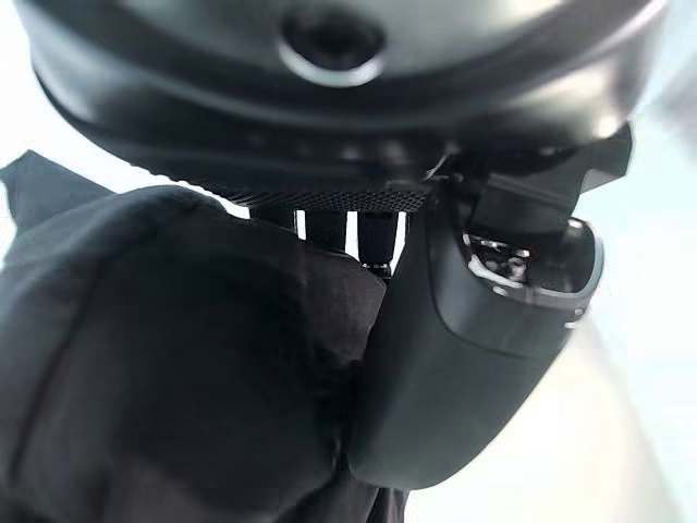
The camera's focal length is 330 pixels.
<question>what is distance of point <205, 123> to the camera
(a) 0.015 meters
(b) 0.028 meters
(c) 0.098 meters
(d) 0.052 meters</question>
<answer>(d) 0.052 meters</answer>
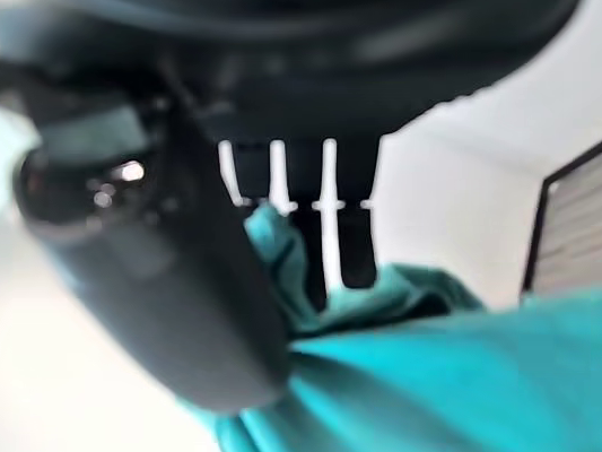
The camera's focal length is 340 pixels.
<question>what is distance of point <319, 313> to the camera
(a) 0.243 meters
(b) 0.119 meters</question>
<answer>(b) 0.119 meters</answer>
